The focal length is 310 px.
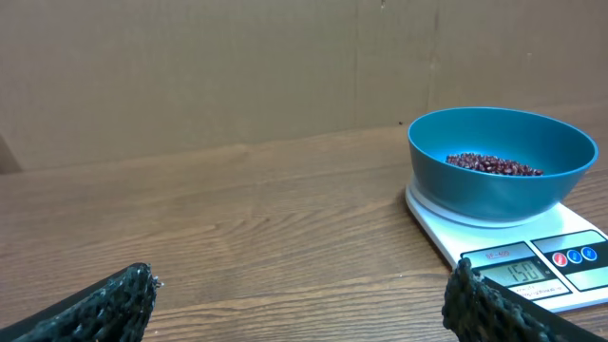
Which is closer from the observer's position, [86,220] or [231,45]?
[86,220]

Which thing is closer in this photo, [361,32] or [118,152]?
[361,32]

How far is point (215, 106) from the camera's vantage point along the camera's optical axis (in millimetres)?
580

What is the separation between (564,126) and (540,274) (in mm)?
163

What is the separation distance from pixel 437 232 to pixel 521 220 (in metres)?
0.078

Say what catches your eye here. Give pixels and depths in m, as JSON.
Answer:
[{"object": "plain cardboard wall", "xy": [190, 66], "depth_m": 0.541}]

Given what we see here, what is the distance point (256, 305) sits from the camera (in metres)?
0.288

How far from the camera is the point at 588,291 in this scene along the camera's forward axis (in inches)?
9.96

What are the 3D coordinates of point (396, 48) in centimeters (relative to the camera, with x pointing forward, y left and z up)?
(56.2, -16.6, 22.4)

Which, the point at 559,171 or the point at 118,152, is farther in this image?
the point at 118,152

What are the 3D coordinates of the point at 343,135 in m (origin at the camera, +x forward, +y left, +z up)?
(0.609, -0.075, 0.072)

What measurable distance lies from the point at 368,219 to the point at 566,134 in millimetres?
228

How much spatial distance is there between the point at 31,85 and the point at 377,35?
1.999ft

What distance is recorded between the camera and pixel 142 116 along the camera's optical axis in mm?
575

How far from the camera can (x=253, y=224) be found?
39.3 centimetres

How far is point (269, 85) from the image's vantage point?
57.1 cm

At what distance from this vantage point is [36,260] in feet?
1.218

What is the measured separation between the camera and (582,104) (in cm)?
63.0
